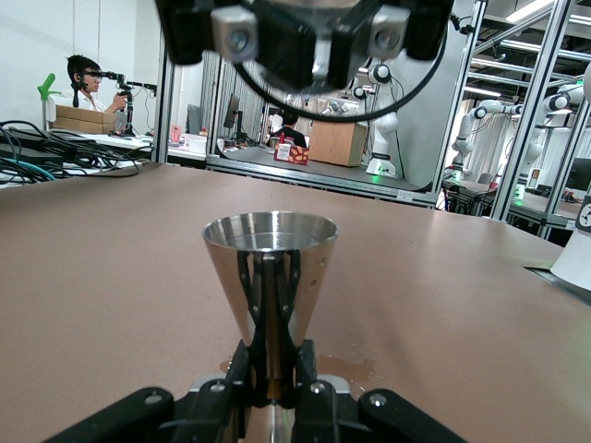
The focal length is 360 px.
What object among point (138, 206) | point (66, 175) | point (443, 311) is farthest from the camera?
point (66, 175)

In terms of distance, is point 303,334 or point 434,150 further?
point 434,150

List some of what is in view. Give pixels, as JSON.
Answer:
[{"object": "cardboard box", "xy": [338, 144]}, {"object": "person", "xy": [88, 82]}]

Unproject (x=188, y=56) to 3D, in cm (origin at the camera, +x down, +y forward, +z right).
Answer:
(-9.2, 19.4, -6.0)

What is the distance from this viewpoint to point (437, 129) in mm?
1961

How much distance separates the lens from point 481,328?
378 mm

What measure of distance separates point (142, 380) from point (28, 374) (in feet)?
0.214

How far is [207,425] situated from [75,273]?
31.8 cm

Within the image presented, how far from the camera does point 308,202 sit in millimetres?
962

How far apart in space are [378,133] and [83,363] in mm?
2388

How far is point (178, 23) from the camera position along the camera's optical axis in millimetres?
184

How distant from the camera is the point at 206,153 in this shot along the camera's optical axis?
1.870 meters

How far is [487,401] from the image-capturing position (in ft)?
0.850

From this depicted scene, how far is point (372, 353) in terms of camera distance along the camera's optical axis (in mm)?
295

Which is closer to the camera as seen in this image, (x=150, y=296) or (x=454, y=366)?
(x=454, y=366)

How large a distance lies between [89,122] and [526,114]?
92.53 inches

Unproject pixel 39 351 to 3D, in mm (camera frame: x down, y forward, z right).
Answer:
(82, 232, -170)

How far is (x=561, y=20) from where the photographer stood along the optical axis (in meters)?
1.082
